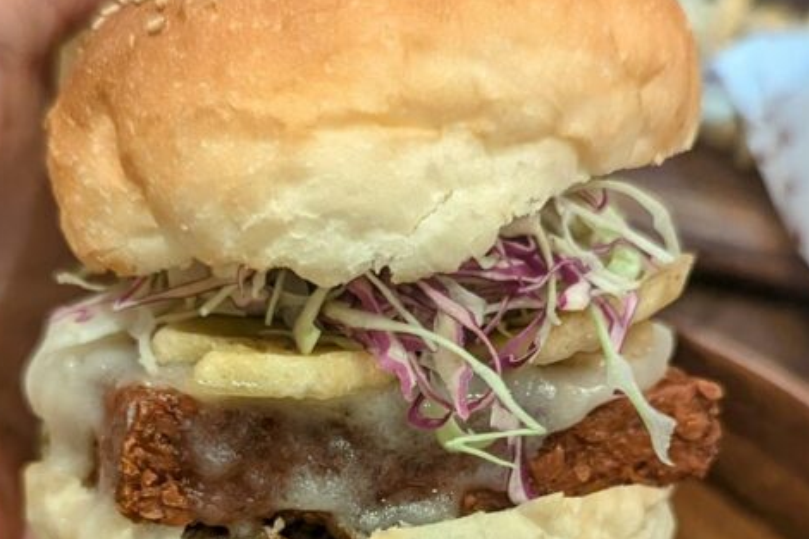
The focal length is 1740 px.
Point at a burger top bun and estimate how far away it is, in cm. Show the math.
Position in the image: (367, 100)
Opposite edges: (49, 157), (689, 37)
Apparent span = √((689 − 49)² + (157 − 37)²) = 651 px
Physical span ≈ 9.6 cm
Depth = focal length × physical span ÷ apparent span = 1740 × 9.6 ÷ 651 = 25.7 cm
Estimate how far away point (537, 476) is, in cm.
28.4
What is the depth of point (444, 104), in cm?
25.0
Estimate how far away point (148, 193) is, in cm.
26.0
